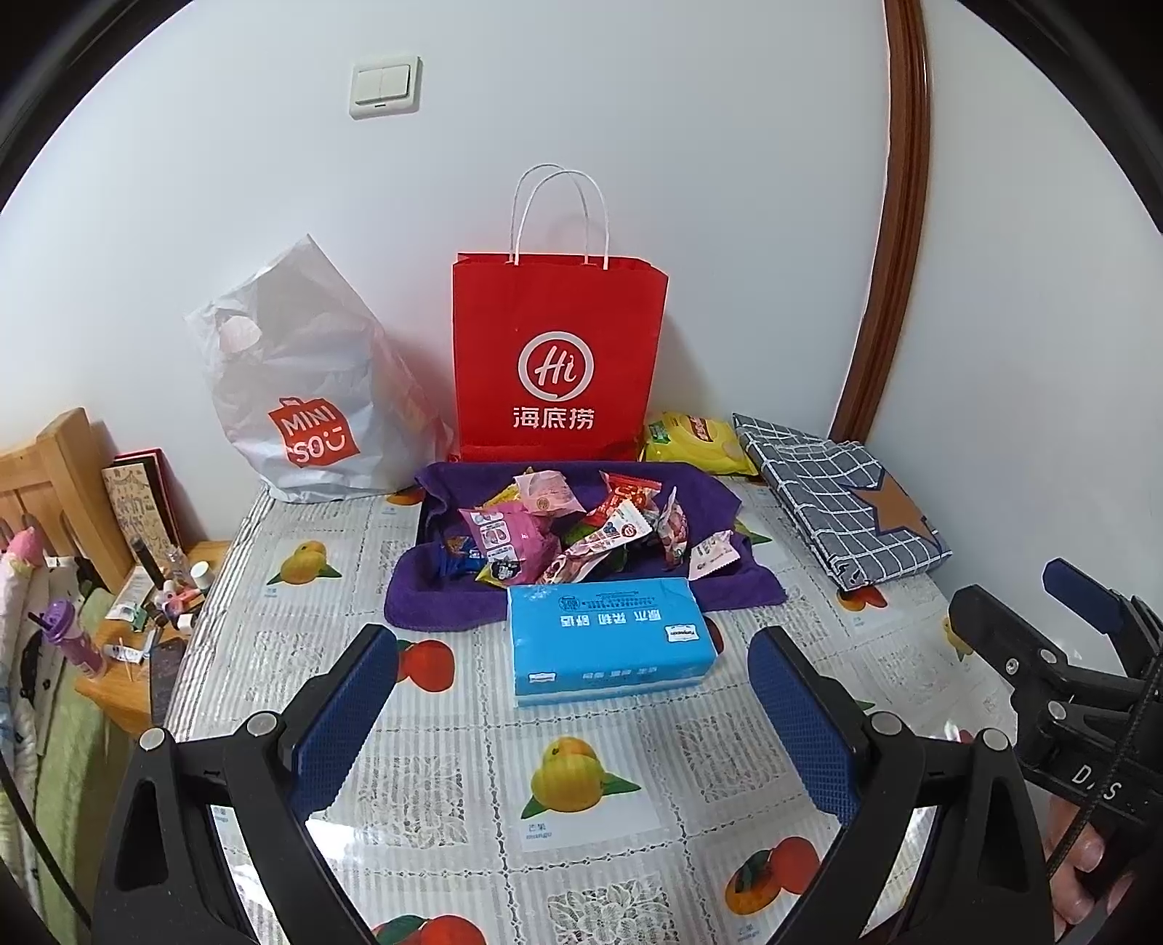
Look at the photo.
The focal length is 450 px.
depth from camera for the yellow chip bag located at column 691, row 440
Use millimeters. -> 600 millimeters or so.
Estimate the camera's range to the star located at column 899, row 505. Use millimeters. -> Somewhere near 552 millimeters.
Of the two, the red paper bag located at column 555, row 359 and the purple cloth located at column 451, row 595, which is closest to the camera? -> The purple cloth, it seems.
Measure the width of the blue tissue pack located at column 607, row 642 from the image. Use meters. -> About 0.091 meters, judging by the image.
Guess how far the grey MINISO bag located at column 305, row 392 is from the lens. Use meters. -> About 0.384 meters from the camera.
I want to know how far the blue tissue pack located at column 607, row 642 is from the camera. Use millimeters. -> The depth is 313 millimeters.
